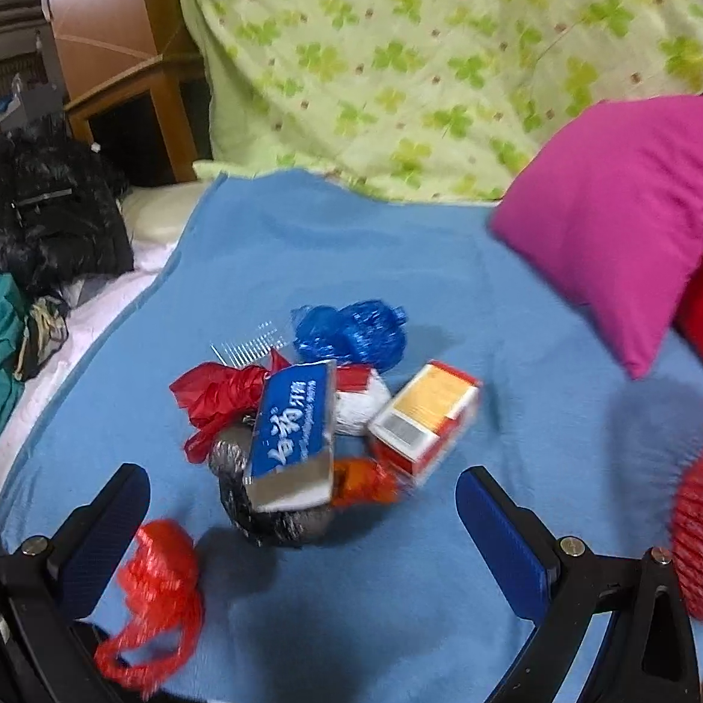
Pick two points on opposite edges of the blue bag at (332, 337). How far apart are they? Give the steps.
Real size: about 10.5 cm
Edges: (293, 338), (406, 336)
Apparent size = sqrt((406 - 293)^2 + (338 - 336)^2) = 113 px
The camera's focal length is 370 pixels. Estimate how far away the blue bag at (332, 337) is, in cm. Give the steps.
Distance from the camera = focal length * real size / apparent size = 370 * 10.5 / 113 = 34.4 cm
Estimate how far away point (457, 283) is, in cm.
43.3
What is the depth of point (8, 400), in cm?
43.7
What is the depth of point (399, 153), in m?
0.744
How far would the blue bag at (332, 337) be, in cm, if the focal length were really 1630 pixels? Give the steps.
Distance from the camera = focal length * real size / apparent size = 1630 * 10.5 / 113 = 151.5 cm
